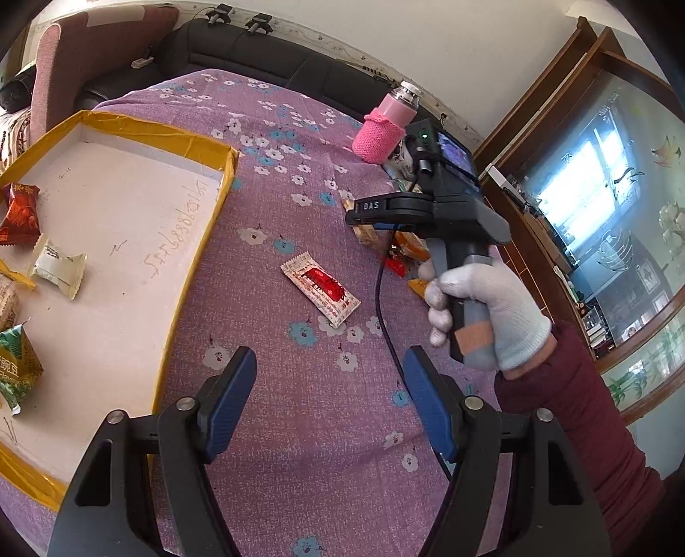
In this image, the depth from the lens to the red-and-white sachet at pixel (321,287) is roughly 23.1cm.
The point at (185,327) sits 16.0cm from the camera.
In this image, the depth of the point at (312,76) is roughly 111.6cm.
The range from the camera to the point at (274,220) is 26.5cm.
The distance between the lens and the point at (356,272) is 28.0cm.
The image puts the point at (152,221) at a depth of 18.6cm.
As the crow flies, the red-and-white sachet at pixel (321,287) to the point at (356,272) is 6.3cm.
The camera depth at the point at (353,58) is 119.7cm.
